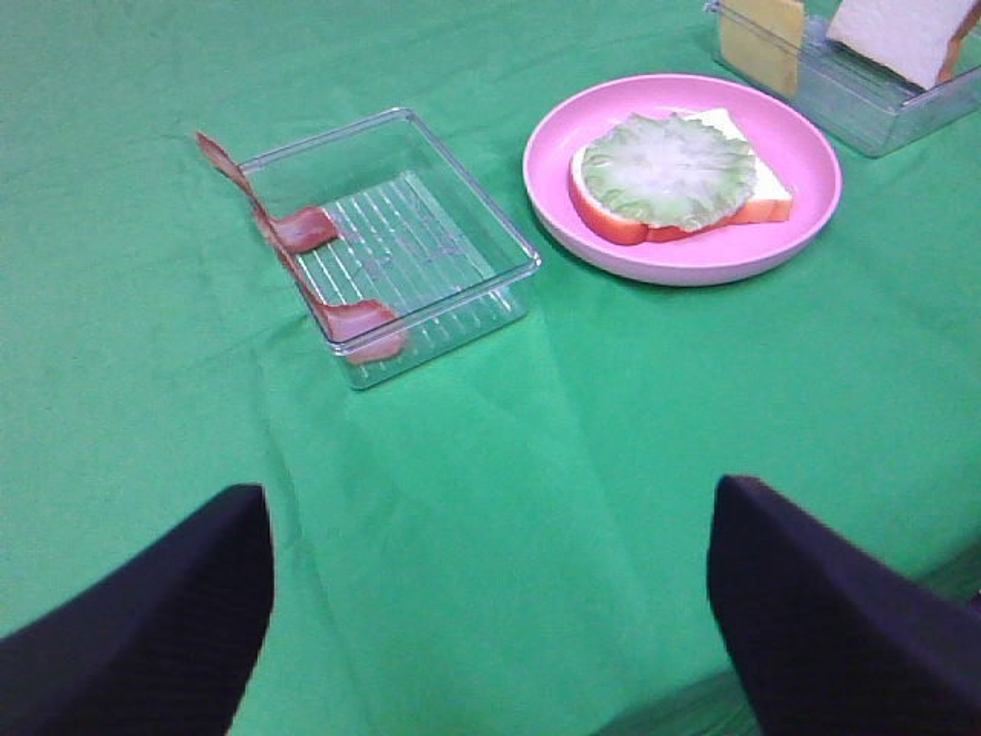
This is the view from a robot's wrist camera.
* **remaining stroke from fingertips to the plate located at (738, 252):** 15 inches
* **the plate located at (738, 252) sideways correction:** right by 7 inches
